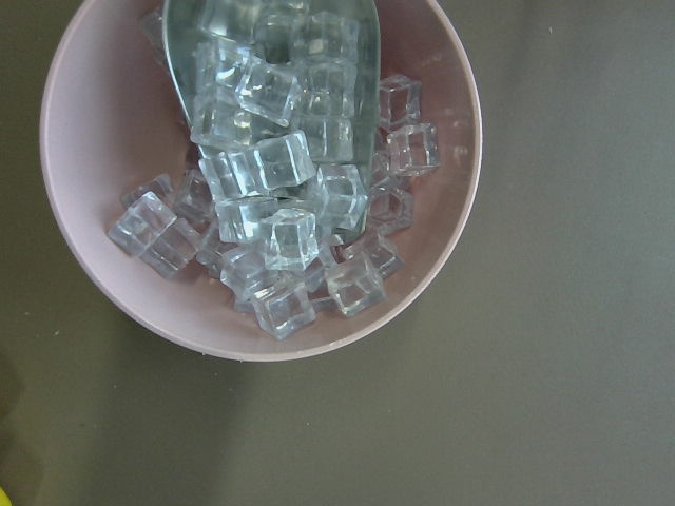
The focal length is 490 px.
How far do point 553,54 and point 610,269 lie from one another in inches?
5.59

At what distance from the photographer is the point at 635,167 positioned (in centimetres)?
31.0

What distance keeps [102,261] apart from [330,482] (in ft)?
0.68

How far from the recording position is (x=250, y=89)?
224 millimetres

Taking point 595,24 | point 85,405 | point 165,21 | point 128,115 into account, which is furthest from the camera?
point 85,405

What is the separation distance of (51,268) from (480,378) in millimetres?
293

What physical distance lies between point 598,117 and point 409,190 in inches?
5.36

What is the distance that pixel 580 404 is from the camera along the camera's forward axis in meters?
0.32

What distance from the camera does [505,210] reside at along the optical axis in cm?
31.4

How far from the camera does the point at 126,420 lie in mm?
328

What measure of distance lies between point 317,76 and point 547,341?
223 mm

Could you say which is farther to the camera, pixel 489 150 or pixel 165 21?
pixel 489 150

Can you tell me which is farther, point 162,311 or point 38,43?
point 38,43

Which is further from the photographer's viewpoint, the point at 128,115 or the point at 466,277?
the point at 466,277

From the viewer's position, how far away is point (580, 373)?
0.32 metres

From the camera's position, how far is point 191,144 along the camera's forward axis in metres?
0.30

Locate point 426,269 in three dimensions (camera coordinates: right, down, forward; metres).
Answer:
(0.041, 0.008, 0.227)

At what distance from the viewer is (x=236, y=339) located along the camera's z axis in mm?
240

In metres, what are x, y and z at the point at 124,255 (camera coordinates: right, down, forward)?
(-0.111, 0.002, 0.252)

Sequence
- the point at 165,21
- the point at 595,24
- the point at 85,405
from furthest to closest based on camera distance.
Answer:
the point at 85,405 > the point at 595,24 > the point at 165,21

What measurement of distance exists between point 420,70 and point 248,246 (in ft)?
0.41

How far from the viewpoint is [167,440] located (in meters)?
0.33

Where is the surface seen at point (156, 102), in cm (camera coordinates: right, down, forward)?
(-10.5, -8.6, 28.1)
